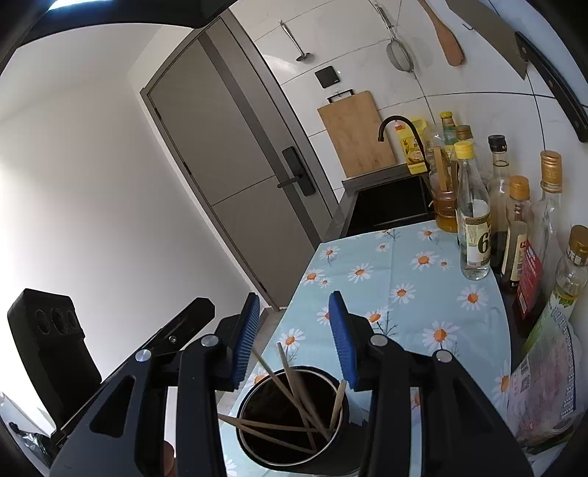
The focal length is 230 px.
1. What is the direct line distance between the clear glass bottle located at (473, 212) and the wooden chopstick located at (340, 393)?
0.327 m
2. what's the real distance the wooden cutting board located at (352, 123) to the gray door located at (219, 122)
0.760 m
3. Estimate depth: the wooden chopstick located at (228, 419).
0.148 m
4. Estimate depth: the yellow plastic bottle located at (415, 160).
0.819 m
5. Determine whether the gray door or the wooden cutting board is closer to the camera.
the wooden cutting board
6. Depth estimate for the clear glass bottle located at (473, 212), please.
0.269 m
